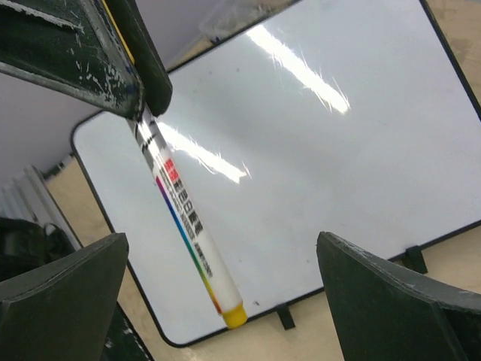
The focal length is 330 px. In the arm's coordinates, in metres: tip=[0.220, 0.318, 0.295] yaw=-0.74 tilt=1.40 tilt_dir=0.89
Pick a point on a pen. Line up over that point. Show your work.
Pen: pixel (189, 226)
Going straight down, the gripper lands at: (219, 242)
Offset right in the picture ≈ 0.000 m
Offset up in the picture ≈ -0.006 m (measured parallel to the ground, though from here the point appears above the landing spot)
Picture right, in the arm's axes = (cos(yaw), sin(yaw)) = (cos(-0.74), sin(-0.74)) = (0.738, -0.674)
Picture up, in the arm's axes = (-sin(yaw), cos(yaw)) = (0.674, 0.738)
Move = offset right × picture right + offset up × picture up = 0.000 × (0.738, -0.674) + (-0.006) × (0.674, 0.738) = (-0.004, -0.004) m
New position = tip + move = (0.220, 0.318) + (-0.004, -0.004) = (0.216, 0.314) m
Distance to move = √((-0.004)² + (-0.004)²) = 0.006 m
Lined up before moving (within 0.02 m)? 0.006 < 0.02, so yes
